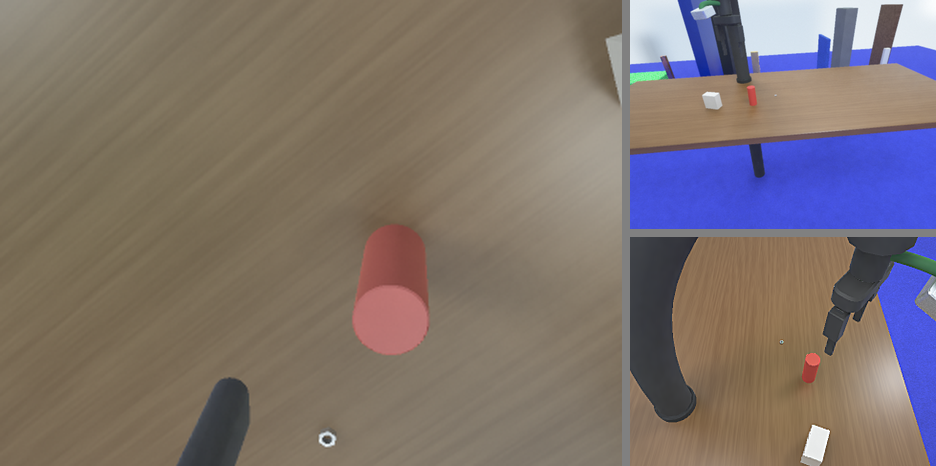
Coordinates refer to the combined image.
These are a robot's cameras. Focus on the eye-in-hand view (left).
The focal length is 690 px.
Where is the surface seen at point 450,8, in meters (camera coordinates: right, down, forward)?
(0.069, -0.113, 0.335)

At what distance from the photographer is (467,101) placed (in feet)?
1.14

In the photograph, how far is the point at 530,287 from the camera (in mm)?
377

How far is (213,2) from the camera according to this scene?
35.1cm

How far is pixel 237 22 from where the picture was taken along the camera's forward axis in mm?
352

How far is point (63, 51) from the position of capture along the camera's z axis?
370mm

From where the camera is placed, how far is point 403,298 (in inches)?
11.72

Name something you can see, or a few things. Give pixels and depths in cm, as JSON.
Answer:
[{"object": "cylinder", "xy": [392, 292], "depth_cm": 29.7}, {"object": "nut", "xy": [324, 440], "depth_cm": 42.5}]

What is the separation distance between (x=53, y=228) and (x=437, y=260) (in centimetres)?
21.7

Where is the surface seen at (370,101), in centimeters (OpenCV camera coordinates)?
(3.1, -6.9, 35.6)

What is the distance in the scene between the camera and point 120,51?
1.201 ft

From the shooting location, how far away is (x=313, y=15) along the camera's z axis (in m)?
0.35
